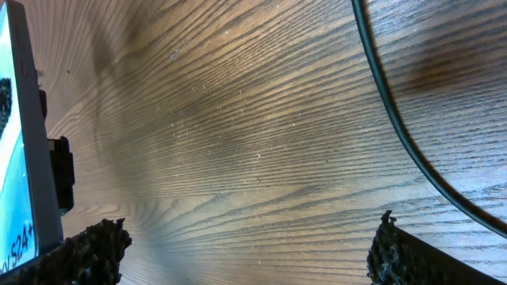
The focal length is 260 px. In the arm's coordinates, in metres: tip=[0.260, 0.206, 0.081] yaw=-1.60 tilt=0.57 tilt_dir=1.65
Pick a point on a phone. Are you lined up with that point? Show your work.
Phone: pixel (30, 222)
Where the gripper would land: (329, 139)
Error right in the picture: about -0.063 m
Error up in the picture: about 0.008 m (measured parallel to the ground, though from here the point appears below the landing spot)
Picture right, in the arm's axes = (cos(yaw), sin(yaw)) = (cos(-1.60), sin(-1.60)) = (-0.029, -1.000)
Picture up, in the arm's axes = (-sin(yaw), cos(yaw)) = (1.000, -0.029)
Move = error right * picture right + error up * picture up = -0.063 * (-0.029, -1.000) + 0.008 * (1.000, -0.029) = (0.010, 0.063) m
Goal = tip + move = (0.260, 0.206) + (0.010, 0.063) = (0.270, 0.269) m
Length of the move = sqrt(0.010^2 + 0.063^2) = 0.064 m
Lined up (within 0.02 m)? 0.064 >= 0.02, so no
